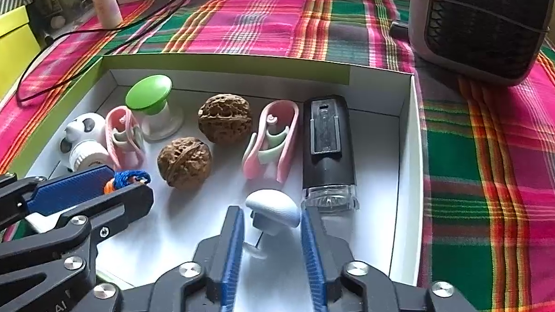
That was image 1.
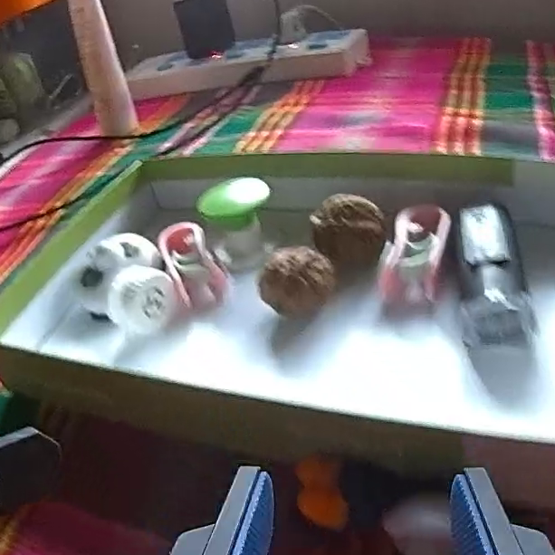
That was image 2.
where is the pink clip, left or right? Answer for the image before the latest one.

left

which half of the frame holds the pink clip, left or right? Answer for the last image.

right

